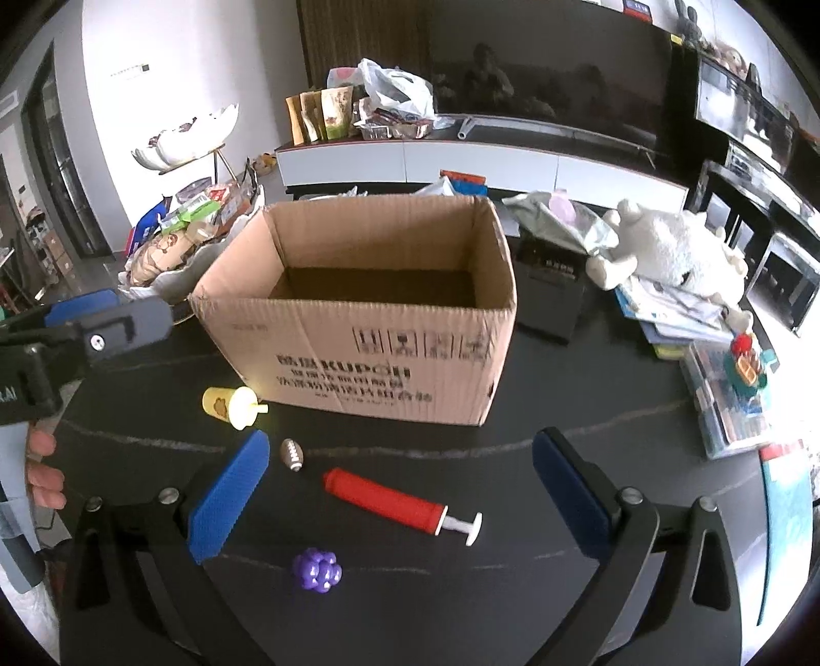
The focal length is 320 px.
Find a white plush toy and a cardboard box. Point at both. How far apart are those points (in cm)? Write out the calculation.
White plush toy: at (667, 248), depth: about 29.5 cm
Cardboard box: at (368, 306), depth: about 17.5 cm
Offset across the image: about 38.3 cm
Depth offset = 29.5 - 17.5 = 12.0 cm
Distance = sqrt(offset across the image^2 + depth offset^2) = sqrt(38.3^2 + 12.0^2) = 40.1 cm
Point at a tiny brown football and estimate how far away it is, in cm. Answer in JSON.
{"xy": [291, 454], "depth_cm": 25.2}
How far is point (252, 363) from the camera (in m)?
0.248
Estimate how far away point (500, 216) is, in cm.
128.2
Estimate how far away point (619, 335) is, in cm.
32.9
